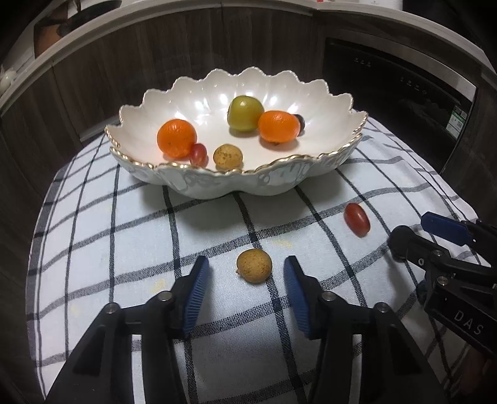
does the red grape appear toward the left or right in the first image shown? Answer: Right
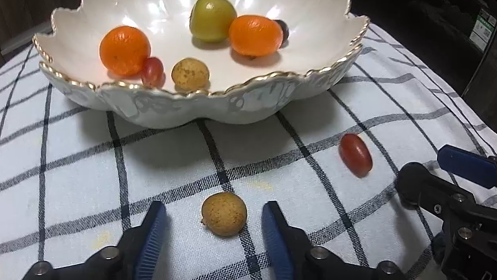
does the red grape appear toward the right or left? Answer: Right
